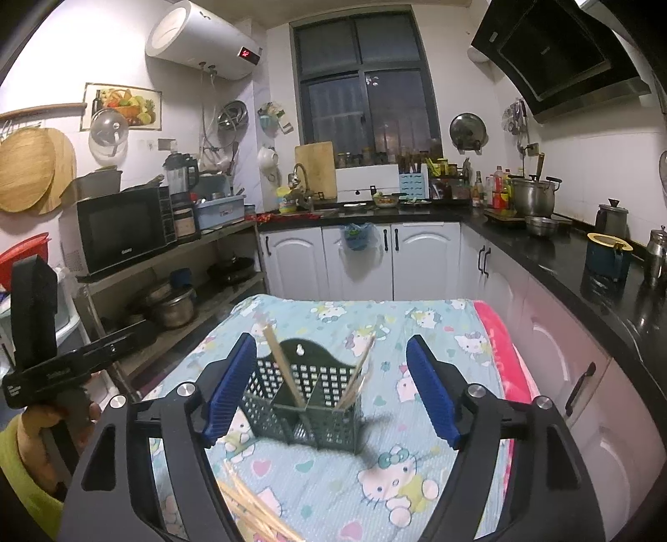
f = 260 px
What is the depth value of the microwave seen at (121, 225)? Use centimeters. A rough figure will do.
Approximately 69 centimeters.

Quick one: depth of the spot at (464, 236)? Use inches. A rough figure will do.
Approximately 50 inches.

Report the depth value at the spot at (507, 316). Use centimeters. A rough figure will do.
Approximately 68 centimeters.

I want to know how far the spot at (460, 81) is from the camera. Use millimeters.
Approximately 1381 millimeters.

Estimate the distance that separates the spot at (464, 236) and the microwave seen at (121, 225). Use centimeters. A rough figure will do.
Approximately 160 centimeters.

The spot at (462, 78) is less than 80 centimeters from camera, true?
No.

